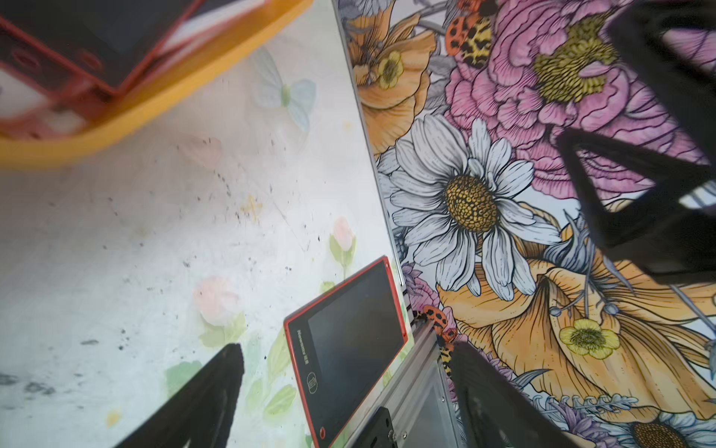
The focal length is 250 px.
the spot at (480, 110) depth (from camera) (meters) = 0.42
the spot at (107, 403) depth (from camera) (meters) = 0.16
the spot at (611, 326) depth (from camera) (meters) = 0.37
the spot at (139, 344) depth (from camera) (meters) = 0.18
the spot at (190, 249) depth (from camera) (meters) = 0.21
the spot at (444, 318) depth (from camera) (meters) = 0.52
